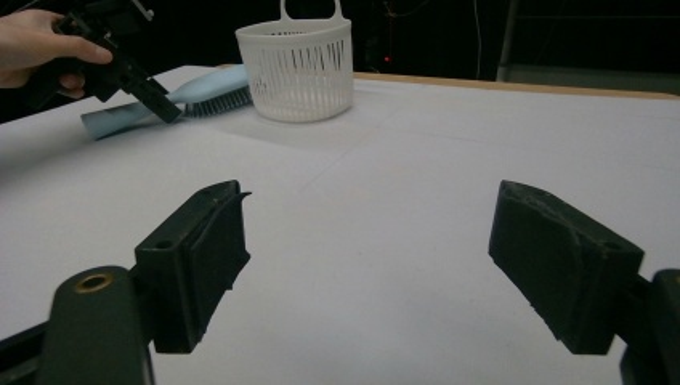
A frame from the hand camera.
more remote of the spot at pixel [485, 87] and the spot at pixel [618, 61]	spot at pixel [618, 61]
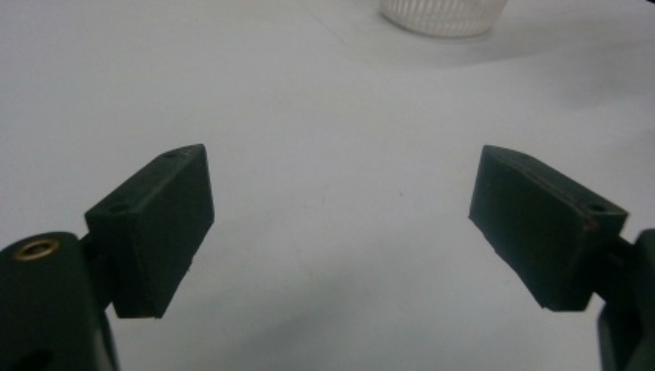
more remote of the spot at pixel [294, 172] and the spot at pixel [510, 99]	spot at pixel [510, 99]
